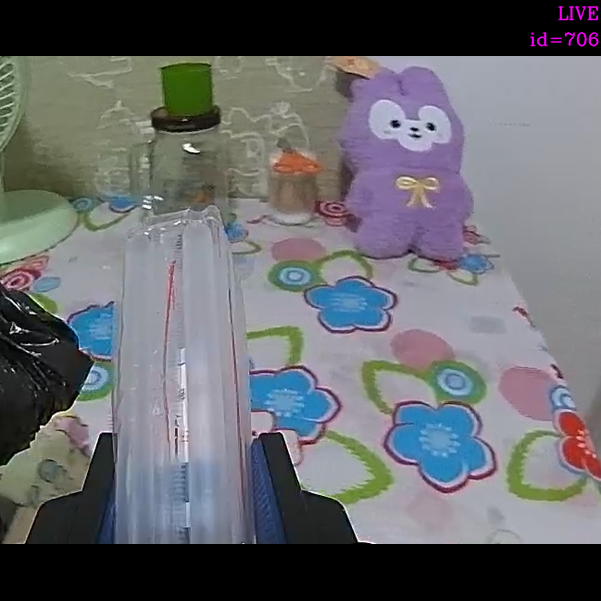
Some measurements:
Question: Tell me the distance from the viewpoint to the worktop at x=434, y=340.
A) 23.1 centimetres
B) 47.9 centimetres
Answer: B

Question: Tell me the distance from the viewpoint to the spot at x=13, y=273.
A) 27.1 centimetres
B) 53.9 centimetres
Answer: B

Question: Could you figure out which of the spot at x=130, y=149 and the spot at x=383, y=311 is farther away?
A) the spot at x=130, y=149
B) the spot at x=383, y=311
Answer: A

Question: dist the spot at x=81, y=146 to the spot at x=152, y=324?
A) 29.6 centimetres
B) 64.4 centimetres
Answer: B

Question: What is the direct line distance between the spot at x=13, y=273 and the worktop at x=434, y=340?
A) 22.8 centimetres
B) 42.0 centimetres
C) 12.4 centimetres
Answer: B

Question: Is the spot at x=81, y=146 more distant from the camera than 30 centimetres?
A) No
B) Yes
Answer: B

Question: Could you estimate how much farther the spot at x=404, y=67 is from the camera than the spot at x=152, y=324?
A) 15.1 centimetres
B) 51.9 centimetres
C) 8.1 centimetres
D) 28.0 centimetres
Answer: B

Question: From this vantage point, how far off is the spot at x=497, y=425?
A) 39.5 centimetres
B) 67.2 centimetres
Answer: A

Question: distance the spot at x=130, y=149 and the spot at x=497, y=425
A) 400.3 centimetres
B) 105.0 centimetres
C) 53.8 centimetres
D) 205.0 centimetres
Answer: C

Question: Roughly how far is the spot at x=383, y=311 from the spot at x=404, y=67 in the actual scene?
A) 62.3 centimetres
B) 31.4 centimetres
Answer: B

